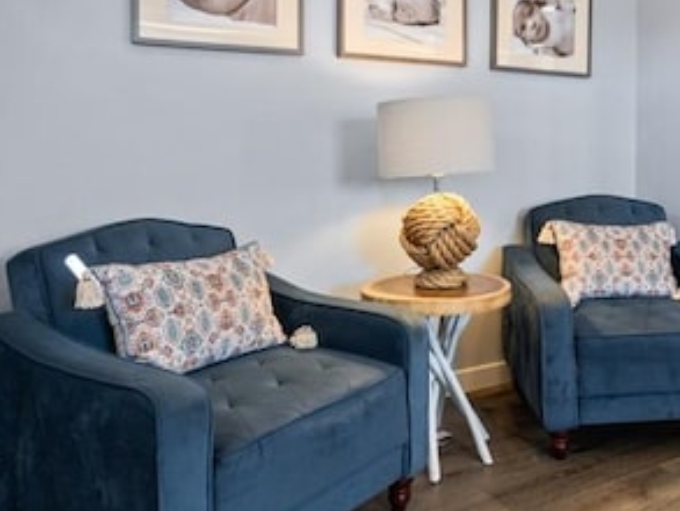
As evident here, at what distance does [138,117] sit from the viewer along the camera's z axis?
2498 millimetres

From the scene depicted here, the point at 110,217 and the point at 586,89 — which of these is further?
the point at 586,89

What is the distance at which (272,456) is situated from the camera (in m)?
1.70

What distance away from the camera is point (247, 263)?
231 cm

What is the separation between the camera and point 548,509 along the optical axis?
210 cm

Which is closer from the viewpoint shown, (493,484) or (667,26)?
(493,484)

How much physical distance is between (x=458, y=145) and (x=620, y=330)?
829 mm

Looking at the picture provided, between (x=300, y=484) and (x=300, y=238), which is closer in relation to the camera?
(x=300, y=484)

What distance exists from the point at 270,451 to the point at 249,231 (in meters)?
1.12

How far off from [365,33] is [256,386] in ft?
4.77

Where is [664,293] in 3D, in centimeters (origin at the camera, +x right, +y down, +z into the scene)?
(126, 16, 262)

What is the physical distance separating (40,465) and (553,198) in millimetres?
2200

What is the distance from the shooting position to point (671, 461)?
2321 mm

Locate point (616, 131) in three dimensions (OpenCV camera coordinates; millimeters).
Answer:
(1331, -595, 3241)

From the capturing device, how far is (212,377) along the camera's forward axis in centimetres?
203

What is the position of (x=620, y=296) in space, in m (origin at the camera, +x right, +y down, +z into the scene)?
(1.07, 0.16, 2.62)

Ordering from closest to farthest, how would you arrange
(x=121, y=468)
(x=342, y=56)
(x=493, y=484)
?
(x=121, y=468) < (x=493, y=484) < (x=342, y=56)

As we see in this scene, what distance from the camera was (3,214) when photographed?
2389mm

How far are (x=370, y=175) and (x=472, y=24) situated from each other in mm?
794

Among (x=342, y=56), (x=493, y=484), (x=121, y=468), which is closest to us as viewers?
(x=121, y=468)

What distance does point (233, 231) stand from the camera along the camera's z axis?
265cm

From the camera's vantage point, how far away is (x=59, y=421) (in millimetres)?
1739

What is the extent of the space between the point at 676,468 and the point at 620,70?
1871mm
